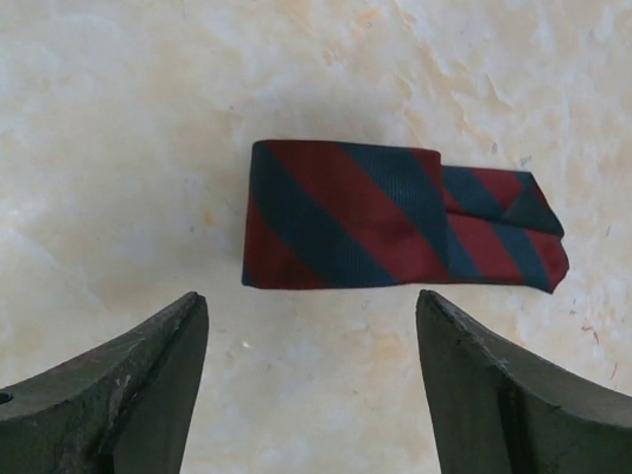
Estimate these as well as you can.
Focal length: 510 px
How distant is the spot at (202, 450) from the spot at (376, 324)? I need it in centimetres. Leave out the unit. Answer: 10.5
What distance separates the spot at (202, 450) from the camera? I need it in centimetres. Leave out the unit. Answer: 23.6
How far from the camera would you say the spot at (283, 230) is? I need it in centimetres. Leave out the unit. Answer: 19.3
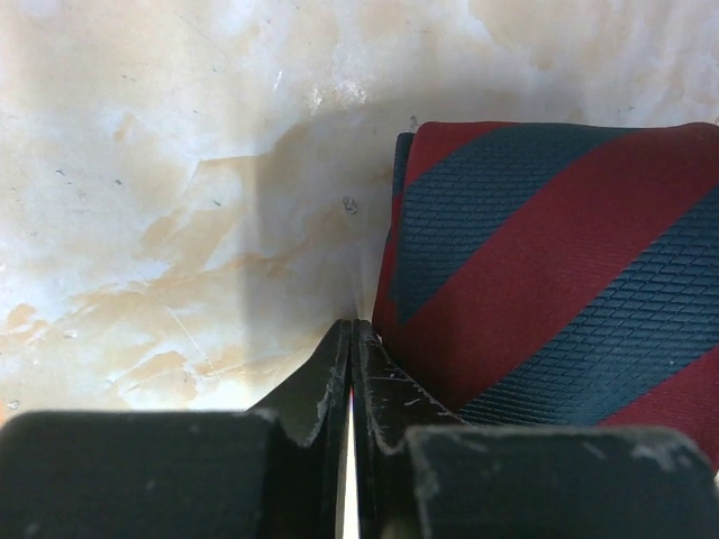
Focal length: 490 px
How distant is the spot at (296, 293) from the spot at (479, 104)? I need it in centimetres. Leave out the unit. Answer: 7.6
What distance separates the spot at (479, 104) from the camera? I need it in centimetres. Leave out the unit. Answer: 14.0
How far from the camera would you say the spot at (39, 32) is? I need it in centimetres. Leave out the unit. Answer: 9.5
